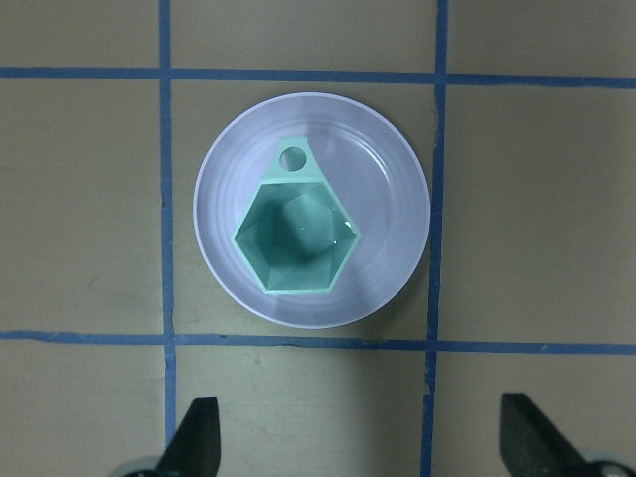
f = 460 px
Q: Compute the depth of the point at (406, 452) in camera coordinates.
A. 44 centimetres
B. 100 centimetres
C. 66 centimetres
A: A.
Q: Depth estimate for the point at (128, 96), please.
A. 23 centimetres
B. 41 centimetres
C. 131 centimetres
D. 73 centimetres
A: B.
Q: Where along the depth axis is the point at (481, 370), counting from the camera?
A. 63 centimetres
B. 43 centimetres
C. 29 centimetres
D. 93 centimetres
A: B.
